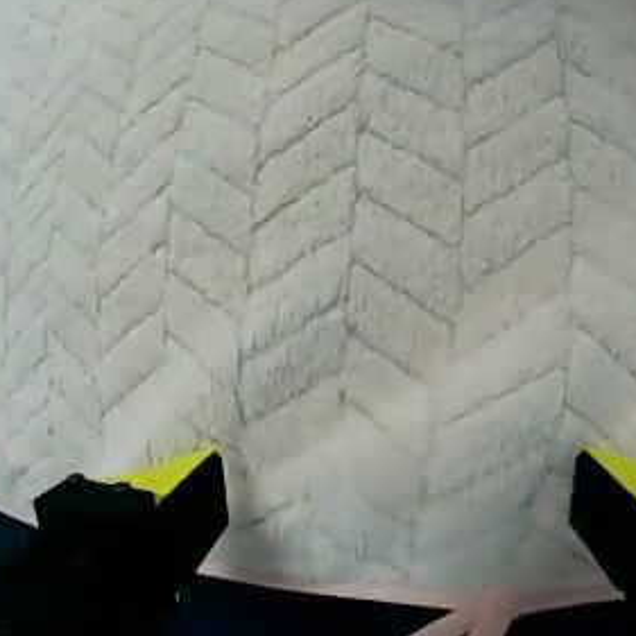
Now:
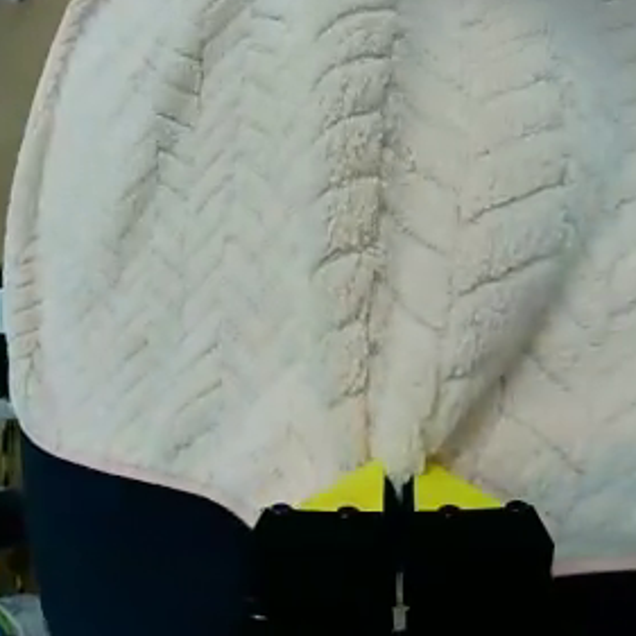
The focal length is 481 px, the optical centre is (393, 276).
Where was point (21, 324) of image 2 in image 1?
out of view
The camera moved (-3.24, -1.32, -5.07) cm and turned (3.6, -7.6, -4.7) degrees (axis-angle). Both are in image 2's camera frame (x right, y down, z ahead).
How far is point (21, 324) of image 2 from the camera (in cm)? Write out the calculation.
Match in image 1: out of view, so can't triangulate
Estimated depth ≈ 22.8 cm
